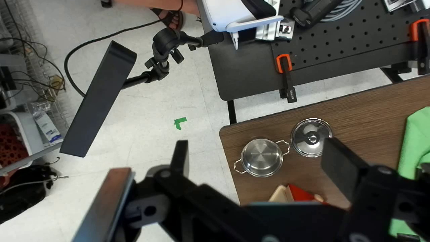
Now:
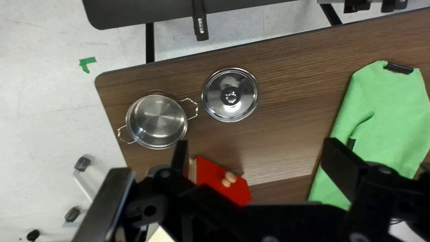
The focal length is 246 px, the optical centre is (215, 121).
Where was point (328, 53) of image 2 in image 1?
[383, 104]
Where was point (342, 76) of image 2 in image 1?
[399, 119]
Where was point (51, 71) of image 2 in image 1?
[154, 129]
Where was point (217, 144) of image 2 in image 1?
[303, 174]
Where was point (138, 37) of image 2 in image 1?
[218, 100]
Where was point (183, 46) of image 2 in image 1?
[255, 104]
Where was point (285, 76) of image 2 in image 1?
[352, 122]
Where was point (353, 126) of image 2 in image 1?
[418, 158]
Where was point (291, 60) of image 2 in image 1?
[356, 110]
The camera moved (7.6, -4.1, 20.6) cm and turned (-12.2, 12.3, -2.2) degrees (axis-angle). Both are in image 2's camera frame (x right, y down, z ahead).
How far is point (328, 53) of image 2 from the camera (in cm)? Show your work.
Same point in image 1: (383, 104)
Lens distortion: small
Corrected for the turn = (383, 104) rotated by (12.2, -12.3, 2.2) degrees = (320, 60)
Shift in x = 320 - 328 = -8 px, too small to triangulate
Estimated depth: about 39.6 cm
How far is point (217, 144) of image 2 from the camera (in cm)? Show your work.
Same point in image 1: (303, 174)
Lens distortion: small
Corrected for the turn = (303, 174) rotated by (12.2, -12.3, 2.2) degrees = (244, 121)
Shift in x = 244 - 217 = 27 px
Pixels from centre = 244 - 215 = 29 px
Depth = (focal length * move right - pixels from centre * move ahead) / shift = (246 * 7.6 - 29 * 20.6) / 27 = (1869.6 - 597.4) / 27 = 1272.2 / 27 = 47.1 cm
